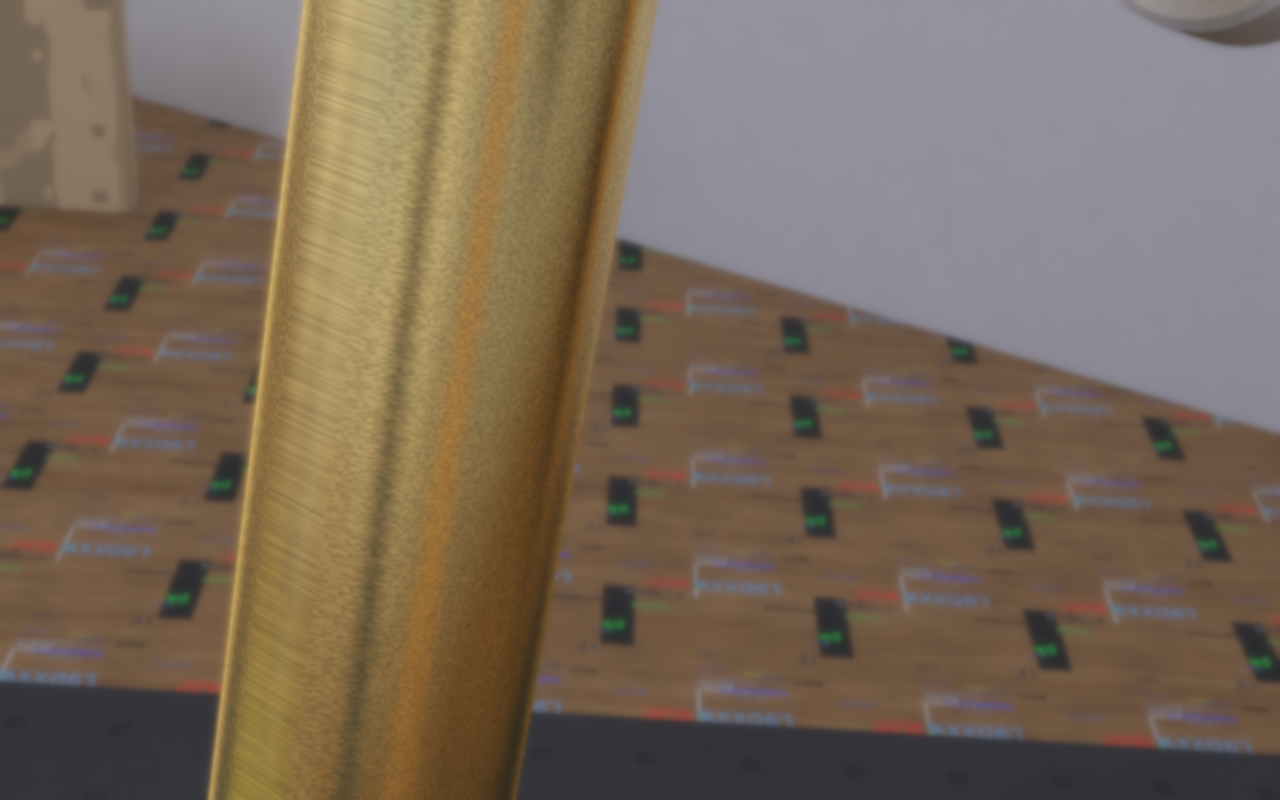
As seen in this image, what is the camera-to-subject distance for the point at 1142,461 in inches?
100.79

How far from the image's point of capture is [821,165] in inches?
111.98

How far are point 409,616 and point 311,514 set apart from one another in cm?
1.9

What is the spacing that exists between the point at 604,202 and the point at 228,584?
1.992 metres

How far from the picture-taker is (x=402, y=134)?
0.241 meters

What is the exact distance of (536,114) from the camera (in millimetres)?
242

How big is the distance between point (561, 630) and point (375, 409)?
1910mm

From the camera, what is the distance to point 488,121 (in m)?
0.240

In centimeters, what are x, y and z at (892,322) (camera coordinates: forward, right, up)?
(287.7, 37.3, 11.5)

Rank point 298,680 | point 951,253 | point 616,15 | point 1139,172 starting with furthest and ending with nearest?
1. point 951,253
2. point 1139,172
3. point 298,680
4. point 616,15

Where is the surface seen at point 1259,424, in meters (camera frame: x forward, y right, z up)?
(2.662, 0.848, -0.034)

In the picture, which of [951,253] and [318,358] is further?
[951,253]

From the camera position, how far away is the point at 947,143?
2.730 metres

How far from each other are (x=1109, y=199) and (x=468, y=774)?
247.8cm

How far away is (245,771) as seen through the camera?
277mm

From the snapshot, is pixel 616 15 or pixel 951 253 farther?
pixel 951 253

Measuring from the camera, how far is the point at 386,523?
257 mm

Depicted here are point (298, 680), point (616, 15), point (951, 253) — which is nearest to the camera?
point (616, 15)

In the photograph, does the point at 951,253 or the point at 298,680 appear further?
the point at 951,253

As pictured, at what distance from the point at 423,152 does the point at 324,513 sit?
0.051 metres

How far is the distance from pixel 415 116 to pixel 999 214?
255.9 centimetres

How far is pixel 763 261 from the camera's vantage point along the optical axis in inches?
116.55

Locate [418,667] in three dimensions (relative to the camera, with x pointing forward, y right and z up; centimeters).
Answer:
(26.5, -3.0, -3.6)
